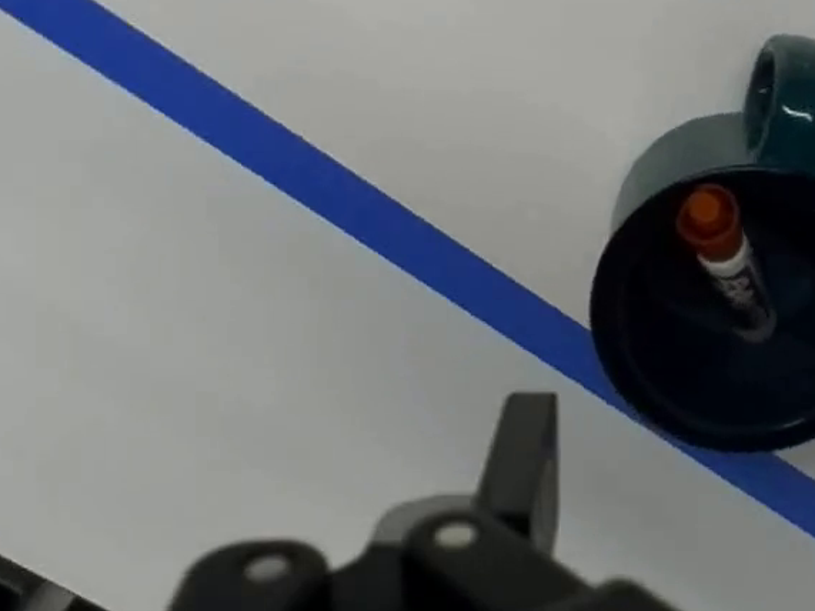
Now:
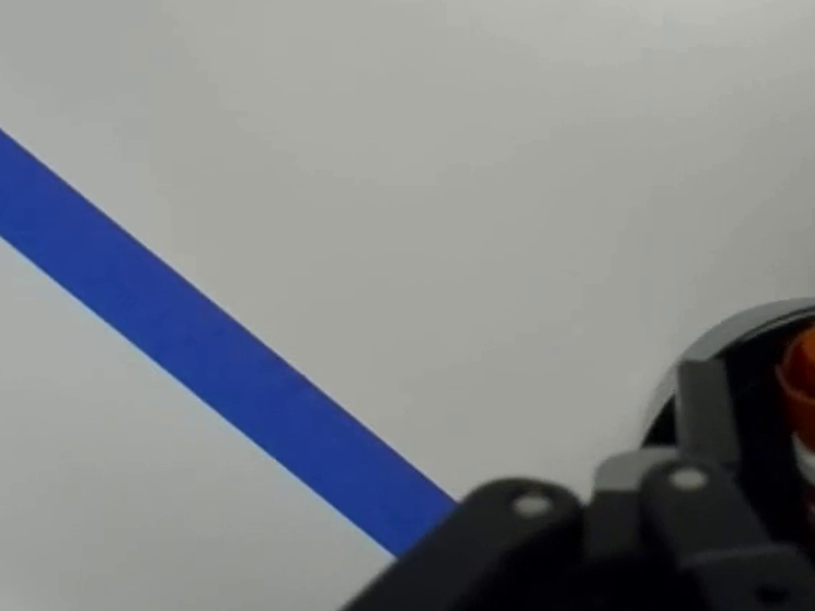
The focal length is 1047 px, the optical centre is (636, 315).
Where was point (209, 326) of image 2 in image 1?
[302, 156]
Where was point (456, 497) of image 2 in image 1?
[490, 261]
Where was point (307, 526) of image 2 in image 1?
[391, 285]
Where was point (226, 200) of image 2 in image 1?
[299, 66]
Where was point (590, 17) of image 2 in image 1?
out of view
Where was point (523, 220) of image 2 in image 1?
[516, 67]
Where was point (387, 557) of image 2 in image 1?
[448, 302]
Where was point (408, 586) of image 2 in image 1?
on the gripper
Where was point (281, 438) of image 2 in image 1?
[365, 229]
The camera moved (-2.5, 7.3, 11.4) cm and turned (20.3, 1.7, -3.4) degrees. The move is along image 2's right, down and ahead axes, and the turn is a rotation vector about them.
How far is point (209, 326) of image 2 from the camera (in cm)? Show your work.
In image 1: (302, 156)
Lens distortion: small
With the camera's turn undone = (302, 156) rotated by (-20.3, -1.7, 3.4) degrees = (264, 510)
Disparity in y = 510 − 326 = 184 px
Pixels from centre = 510 − 315 = 195 px
Depth = (focal length × move down − pixels from centre × move ahead) / disparity = (1047 × 7.3 − 195 × 11.4) / 184 = (7643.1 − 2223) / 184 = 5420.1 / 184 = 29.5 cm
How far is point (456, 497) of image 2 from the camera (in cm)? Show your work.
In image 1: (490, 261)
Lens distortion: small
With the camera's turn undone = (490, 261) rotated by (-20.3, -1.7, 3.4) degrees = (443, 632)
Disparity in y = 632 − 497 = 135 px
Pixels from centre = 632 − 315 = 317 px
Depth = (focal length × move down − pixels from centre × move ahead) / disparity = (1047 × 7.3 − 317 × 11.4) / 135 = (7643.1 − 3613.8) / 135 = 4029.3 / 135 = 29.8 cm
